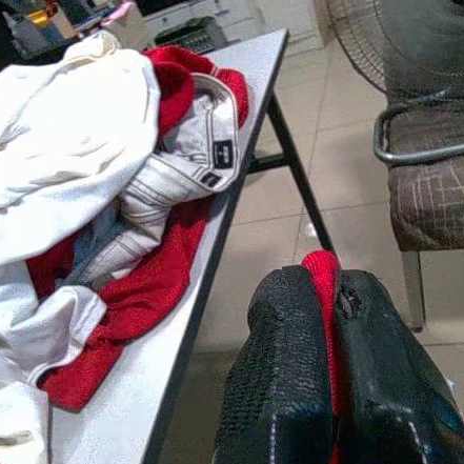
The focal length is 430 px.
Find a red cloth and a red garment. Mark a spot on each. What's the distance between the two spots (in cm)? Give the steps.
Red cloth: at (322, 265), depth ≈ 9.6 cm
Red garment: at (140, 299), depth ≈ 36.1 cm
Difference in the image plane ≈ 13.7 cm
Depth difference = 36.1 - 9.6 = 26.5 cm
Total distance = √(difference in the image plane² + depth difference²) = √(13.7² + 26.5²) = 29.8 cm
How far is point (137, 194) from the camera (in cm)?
38.2
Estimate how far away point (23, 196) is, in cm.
34.1
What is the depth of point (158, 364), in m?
0.320
